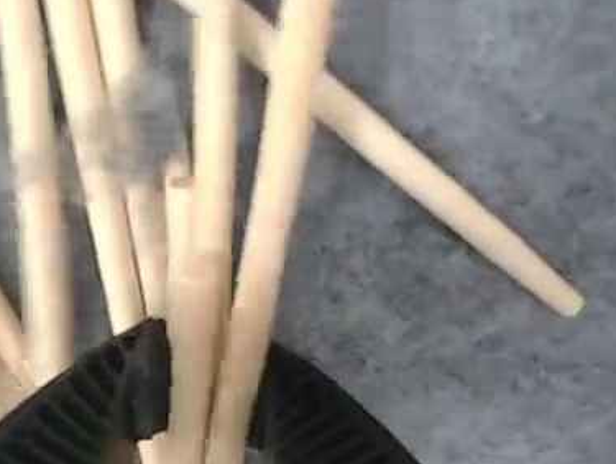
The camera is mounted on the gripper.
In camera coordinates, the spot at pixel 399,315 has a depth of 12.4 centimetres.
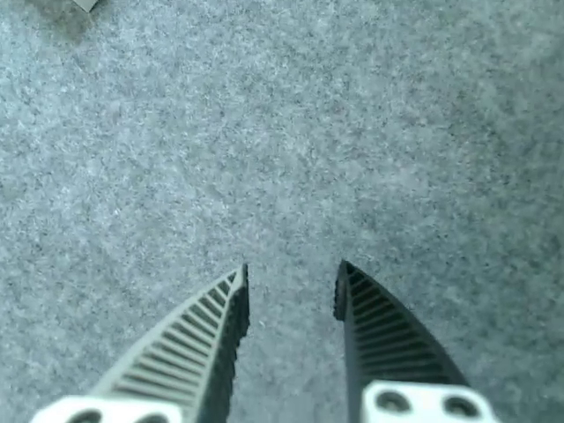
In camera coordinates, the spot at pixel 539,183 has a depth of 16.4 centimetres.
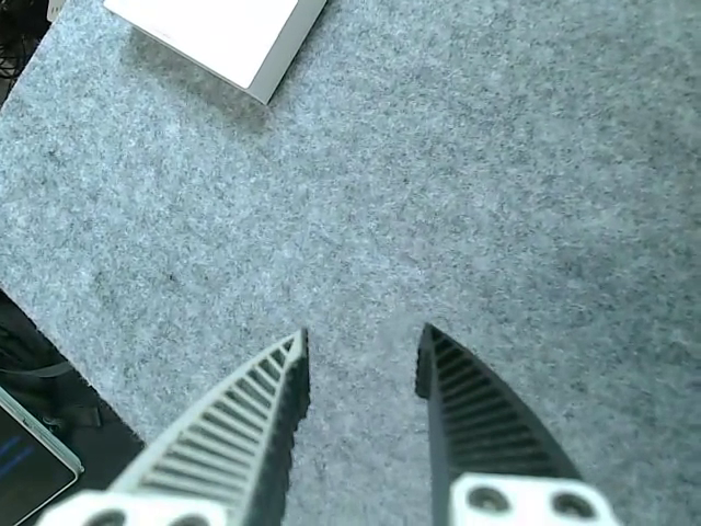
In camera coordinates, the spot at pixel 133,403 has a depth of 26.3 centimetres.
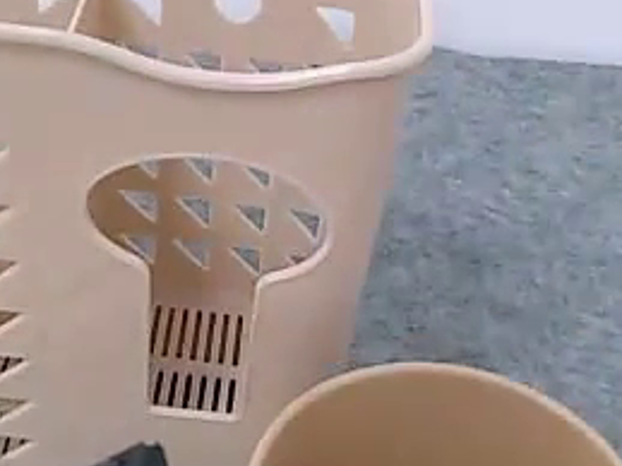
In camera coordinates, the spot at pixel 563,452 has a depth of 21.2 centimetres.
